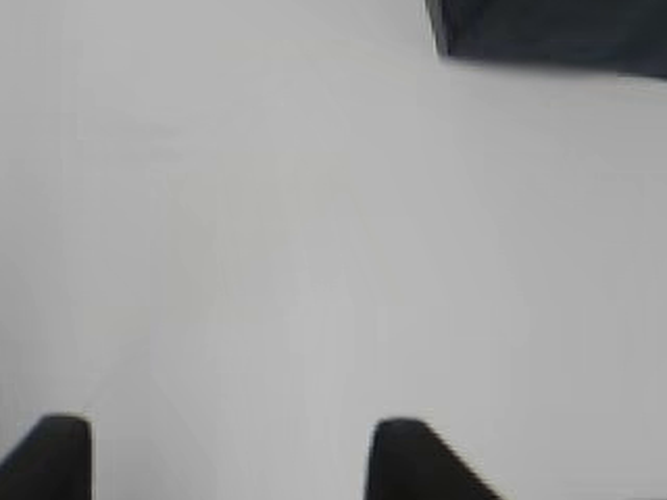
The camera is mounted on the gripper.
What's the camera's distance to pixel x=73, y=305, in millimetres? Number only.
374
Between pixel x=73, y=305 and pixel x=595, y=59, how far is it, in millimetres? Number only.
246
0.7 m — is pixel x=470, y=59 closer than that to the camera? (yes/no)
yes
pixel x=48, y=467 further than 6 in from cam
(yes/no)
no
